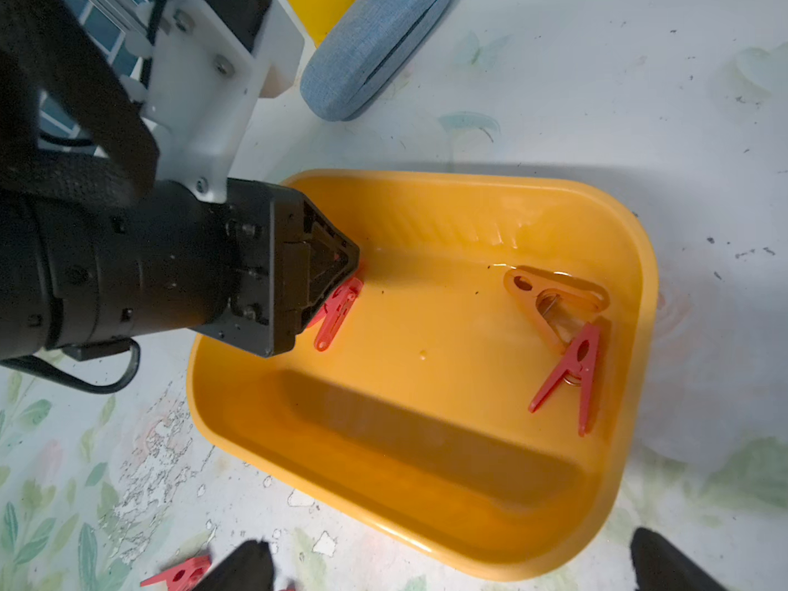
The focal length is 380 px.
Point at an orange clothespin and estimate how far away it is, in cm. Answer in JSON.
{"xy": [537, 292], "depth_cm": 22.3}
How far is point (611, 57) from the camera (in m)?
0.264
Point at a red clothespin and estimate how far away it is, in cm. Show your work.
Pixel: (333, 318)
Opposite edges: (314, 347), (355, 276)
Size in the image = sqrt((355 - 314)^2 + (347 - 276)^2) = 82 px
Real size ≈ 5.8 cm
Distance = focal length * real size / size in the image = 380 * 5.8 / 82 = 26.9 cm
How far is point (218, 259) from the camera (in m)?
0.151
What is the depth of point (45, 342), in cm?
11.4
